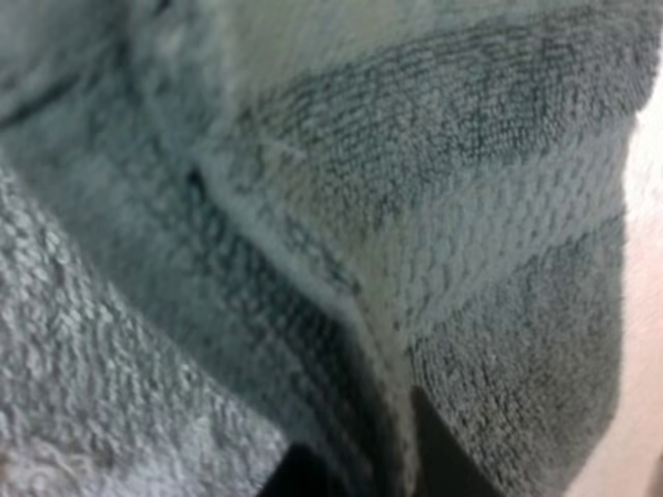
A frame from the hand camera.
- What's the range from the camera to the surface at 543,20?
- It's roughly 122 mm from the lens.
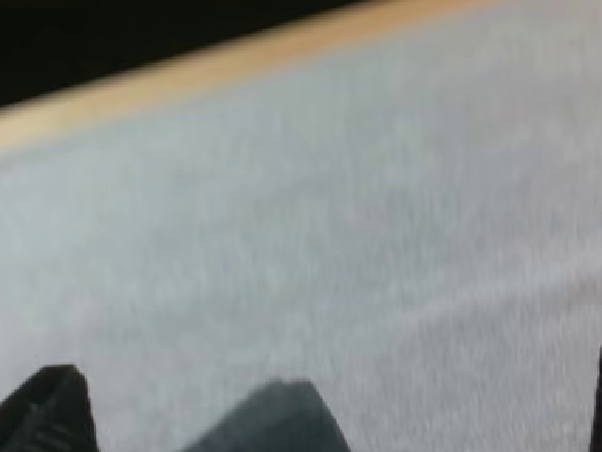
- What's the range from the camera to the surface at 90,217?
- It's roughly 668 mm from the lens.
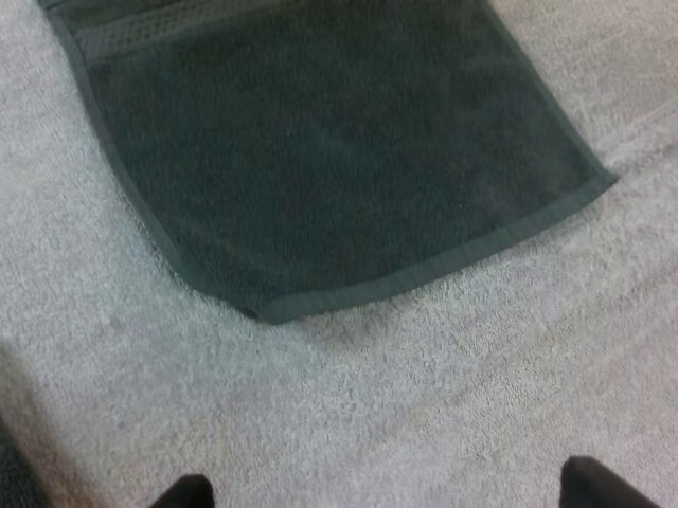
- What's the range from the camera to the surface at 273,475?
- It's roughly 350 mm from the lens.
